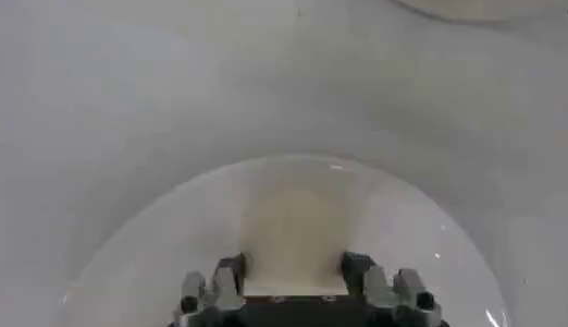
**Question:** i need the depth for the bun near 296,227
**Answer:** 23.2 cm.

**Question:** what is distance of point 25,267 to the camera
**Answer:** 21.5 cm.

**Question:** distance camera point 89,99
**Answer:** 22.9 cm.

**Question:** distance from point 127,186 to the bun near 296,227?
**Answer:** 11.2 cm.

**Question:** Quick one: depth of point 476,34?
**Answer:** 28.2 cm.

